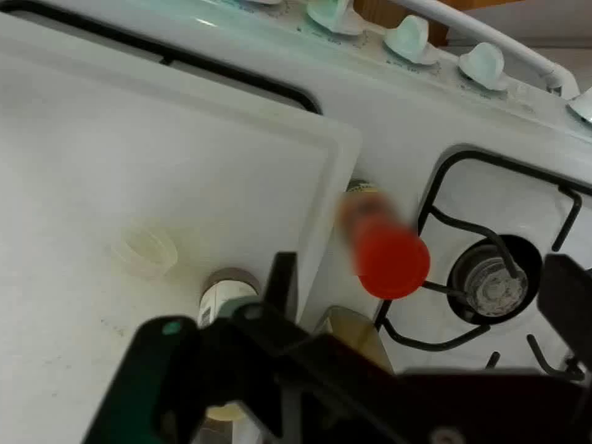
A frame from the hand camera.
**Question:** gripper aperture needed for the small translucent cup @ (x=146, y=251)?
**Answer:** roughly 0.039 meters

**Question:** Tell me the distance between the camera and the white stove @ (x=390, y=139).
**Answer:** roughly 0.343 meters

